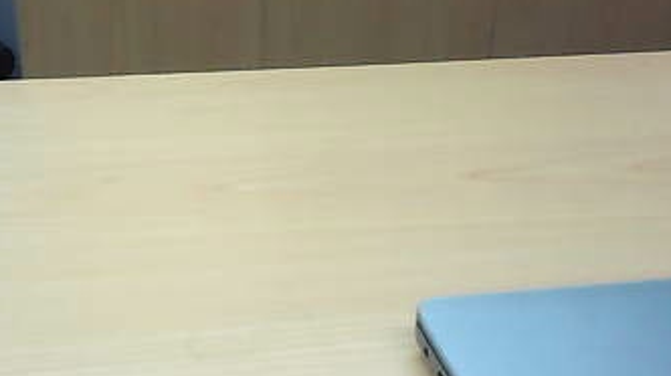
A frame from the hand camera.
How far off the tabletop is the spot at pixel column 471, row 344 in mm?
22 mm

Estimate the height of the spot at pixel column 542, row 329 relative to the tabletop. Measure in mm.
22 mm

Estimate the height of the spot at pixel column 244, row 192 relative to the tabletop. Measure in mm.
0 mm

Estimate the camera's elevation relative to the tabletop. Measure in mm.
237 mm

